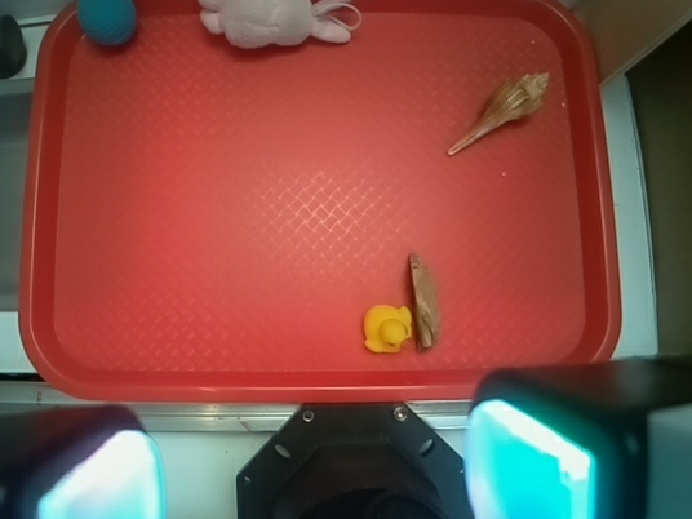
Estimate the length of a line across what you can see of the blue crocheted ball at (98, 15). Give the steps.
Real span: about 3.9 cm
Opposite edges: (78, 15), (136, 15)
Span in the image = 136 - 78 = 58 px
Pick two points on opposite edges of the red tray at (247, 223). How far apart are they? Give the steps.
Real span: about 41.7 cm
Opposite edges: (25, 190), (610, 190)
Span in the image = 610 - 25 = 585 px
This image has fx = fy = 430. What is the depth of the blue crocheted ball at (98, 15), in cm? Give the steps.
Distance from the camera = focal length * real span / span in the image = 430 * 3.9 / 58 = 28.9 cm
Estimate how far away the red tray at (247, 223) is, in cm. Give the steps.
Distance from the camera = focal length * real span / span in the image = 430 * 41.7 / 585 = 30.7 cm
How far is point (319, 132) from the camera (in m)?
0.31
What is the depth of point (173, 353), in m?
0.29
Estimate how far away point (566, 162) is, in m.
0.31
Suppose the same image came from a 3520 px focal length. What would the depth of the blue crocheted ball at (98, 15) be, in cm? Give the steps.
Distance from the camera = focal length * real span / span in the image = 3520 * 3.9 / 58 = 236.7 cm
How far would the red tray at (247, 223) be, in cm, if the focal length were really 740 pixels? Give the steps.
Distance from the camera = focal length * real span / span in the image = 740 * 41.7 / 585 = 52.7 cm
